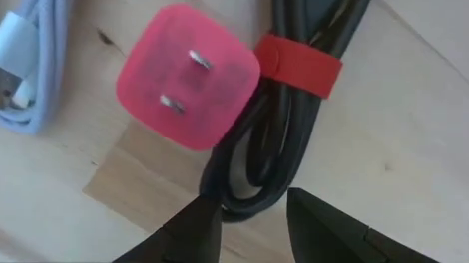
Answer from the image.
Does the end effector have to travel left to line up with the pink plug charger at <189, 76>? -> Yes
